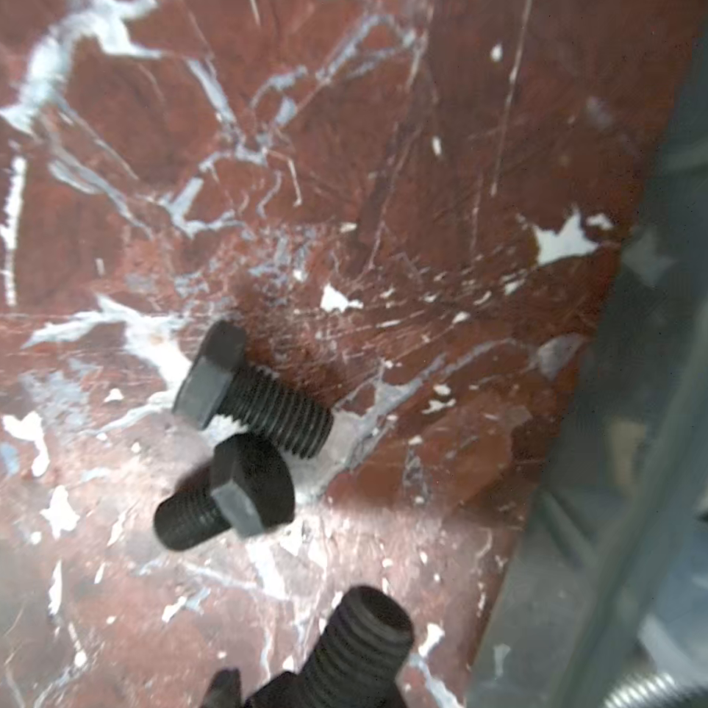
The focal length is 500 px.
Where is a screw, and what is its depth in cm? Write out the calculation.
Position in the image: (342, 685)
Edge pixels: (306, 662), (380, 704)
Size in the image = √((380 − 306)² + (704 − 662)²) = 85 px
Actual size ≈ 1.3 cm
Depth = focal length × actual size ÷ size in the image = 500 × 1.3 ÷ 85 = 7.6 cm
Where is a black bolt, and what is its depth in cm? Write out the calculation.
Position in the image: (224, 387)
Edge pixels: (193, 364), (329, 432)
Size in the image = √((329 − 193)² + (432 − 364)²) = 152 px
Actual size ≈ 3.4 cm
Depth = focal length × actual size ÷ size in the image = 500 × 3.4 ÷ 152 = 11.2 cm
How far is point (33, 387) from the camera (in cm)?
13.1
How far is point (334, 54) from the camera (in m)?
0.10
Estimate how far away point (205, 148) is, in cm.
11.0
